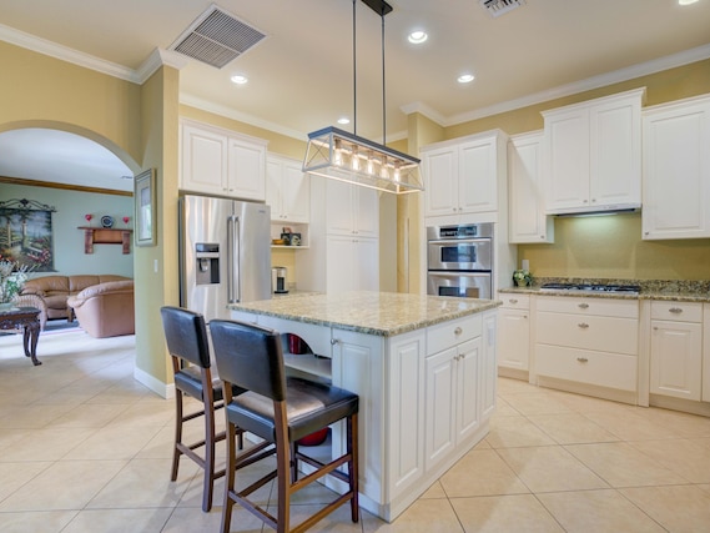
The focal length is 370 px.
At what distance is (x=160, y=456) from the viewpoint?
2281 millimetres

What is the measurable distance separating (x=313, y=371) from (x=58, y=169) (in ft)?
24.1

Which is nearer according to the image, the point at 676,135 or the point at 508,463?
the point at 508,463

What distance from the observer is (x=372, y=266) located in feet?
16.3

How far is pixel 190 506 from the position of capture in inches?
71.3

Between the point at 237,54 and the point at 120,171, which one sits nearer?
the point at 237,54

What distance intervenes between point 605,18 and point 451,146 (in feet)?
5.25

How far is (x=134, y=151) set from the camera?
3401mm

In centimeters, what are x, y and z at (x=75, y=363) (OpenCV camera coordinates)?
(-324, 113, 430)

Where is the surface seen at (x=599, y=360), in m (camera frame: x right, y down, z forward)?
(2.06, 0.79, 3.20)

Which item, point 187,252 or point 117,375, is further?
point 117,375

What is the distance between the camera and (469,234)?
3897mm

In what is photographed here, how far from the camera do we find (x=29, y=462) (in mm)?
2194

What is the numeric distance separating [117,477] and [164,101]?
2.78m

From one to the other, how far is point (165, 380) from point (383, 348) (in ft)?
8.16

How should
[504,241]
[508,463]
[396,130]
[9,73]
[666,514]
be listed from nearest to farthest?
[666,514] < [508,463] < [9,73] < [504,241] < [396,130]

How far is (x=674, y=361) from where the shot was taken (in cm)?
292

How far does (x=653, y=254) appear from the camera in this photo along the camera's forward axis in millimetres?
3430

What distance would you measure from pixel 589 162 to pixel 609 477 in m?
2.61

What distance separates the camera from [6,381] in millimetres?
3661

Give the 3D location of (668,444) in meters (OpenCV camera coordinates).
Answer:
(2.02, 1.15, 2.45)

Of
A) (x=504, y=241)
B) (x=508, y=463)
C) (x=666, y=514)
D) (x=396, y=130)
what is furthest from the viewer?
(x=396, y=130)

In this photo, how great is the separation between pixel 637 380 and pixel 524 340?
2.87ft
